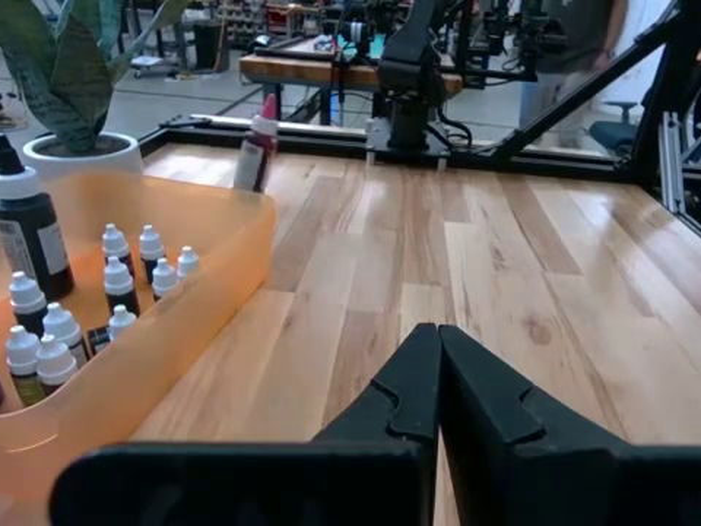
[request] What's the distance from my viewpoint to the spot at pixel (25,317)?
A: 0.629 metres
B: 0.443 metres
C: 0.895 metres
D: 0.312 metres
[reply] D: 0.312 metres
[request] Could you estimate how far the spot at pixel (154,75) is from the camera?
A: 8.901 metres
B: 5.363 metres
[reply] B: 5.363 metres
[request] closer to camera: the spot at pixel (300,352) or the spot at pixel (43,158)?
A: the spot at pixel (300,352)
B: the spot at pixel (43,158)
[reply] A: the spot at pixel (300,352)
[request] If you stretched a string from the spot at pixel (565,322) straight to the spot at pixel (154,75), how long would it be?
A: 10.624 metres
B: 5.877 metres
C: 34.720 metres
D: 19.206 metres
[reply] B: 5.877 metres
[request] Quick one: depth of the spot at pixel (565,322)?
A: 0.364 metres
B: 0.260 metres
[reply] A: 0.364 metres
